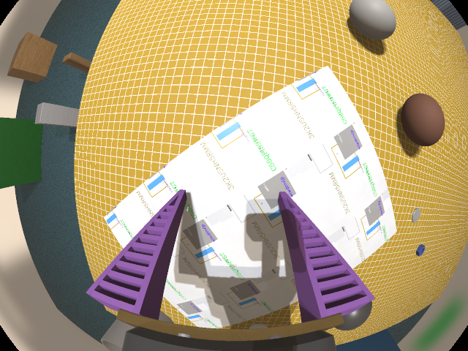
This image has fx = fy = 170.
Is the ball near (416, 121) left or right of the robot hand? right
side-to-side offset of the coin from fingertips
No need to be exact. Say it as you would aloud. right: ten inches
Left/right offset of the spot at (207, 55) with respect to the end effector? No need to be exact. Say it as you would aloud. left: one inch
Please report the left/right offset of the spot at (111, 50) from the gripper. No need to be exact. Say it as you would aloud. left: six inches
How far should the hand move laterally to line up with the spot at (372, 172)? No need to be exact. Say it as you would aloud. right: six inches
